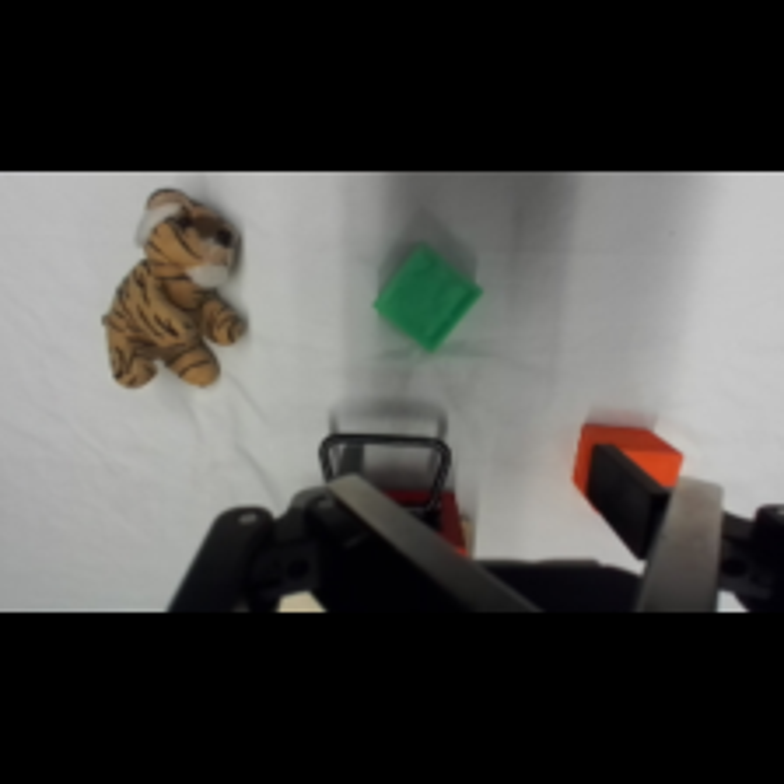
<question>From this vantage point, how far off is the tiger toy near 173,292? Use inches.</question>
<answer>Approx. 12.0 inches</answer>
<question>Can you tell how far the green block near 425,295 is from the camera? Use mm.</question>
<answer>Approx. 309 millimeters</answer>
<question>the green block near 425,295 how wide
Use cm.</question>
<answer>Approx. 5.6 centimeters</answer>
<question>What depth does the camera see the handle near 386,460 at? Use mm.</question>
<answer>Approx. 385 millimeters</answer>
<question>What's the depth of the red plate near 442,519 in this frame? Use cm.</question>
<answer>Approx. 33.8 centimeters</answer>
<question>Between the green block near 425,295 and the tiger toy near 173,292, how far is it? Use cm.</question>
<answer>Approx. 18.2 centimeters</answer>
